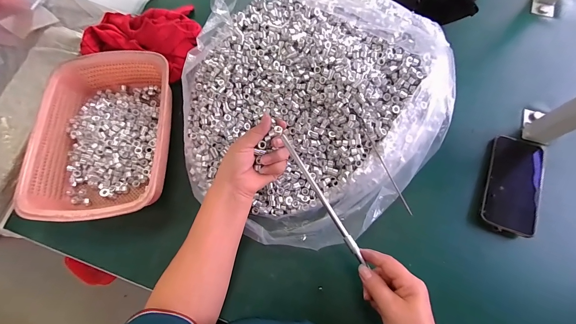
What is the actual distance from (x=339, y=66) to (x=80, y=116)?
1.567 ft

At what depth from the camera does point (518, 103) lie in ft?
1.67

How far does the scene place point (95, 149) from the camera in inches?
18.44

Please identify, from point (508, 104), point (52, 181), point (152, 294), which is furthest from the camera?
point (508, 104)

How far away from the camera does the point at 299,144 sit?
0.46m

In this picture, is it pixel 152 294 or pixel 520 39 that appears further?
pixel 520 39

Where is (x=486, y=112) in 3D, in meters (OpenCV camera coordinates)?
(0.387, -0.097, 0.533)

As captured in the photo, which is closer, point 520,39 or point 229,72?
point 229,72

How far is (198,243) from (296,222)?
0.16 m

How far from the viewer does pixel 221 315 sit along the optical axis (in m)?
0.41

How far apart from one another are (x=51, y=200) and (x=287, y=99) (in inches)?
16.87

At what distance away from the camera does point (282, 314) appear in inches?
16.77

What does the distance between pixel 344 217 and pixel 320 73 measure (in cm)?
24.8

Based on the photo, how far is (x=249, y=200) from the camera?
399 millimetres

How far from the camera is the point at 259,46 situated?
0.49 meters

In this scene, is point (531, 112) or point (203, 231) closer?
point (203, 231)

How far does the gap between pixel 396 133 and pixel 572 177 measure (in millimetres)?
327

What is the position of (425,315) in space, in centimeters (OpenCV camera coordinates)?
(15.8, 17.6, 31.4)

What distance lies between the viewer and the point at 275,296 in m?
0.43

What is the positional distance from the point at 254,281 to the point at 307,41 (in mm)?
409

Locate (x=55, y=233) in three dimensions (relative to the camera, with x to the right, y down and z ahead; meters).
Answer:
(-0.399, 0.122, 0.469)

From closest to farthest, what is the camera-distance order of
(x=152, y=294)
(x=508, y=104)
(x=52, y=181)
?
(x=152, y=294) → (x=52, y=181) → (x=508, y=104)

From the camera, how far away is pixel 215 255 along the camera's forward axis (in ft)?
1.24
